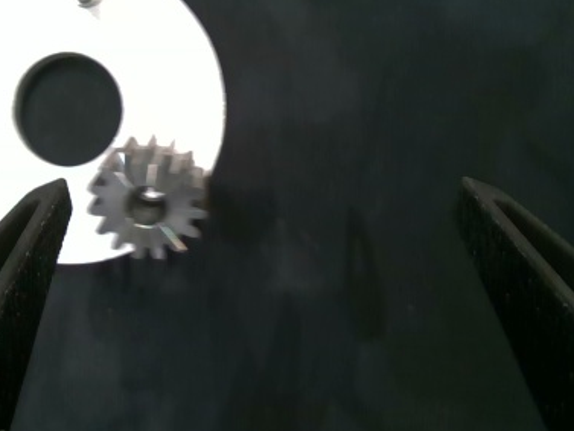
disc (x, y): (x=165, y=66)
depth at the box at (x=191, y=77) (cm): box not visible
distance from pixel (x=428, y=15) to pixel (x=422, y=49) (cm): 1.5
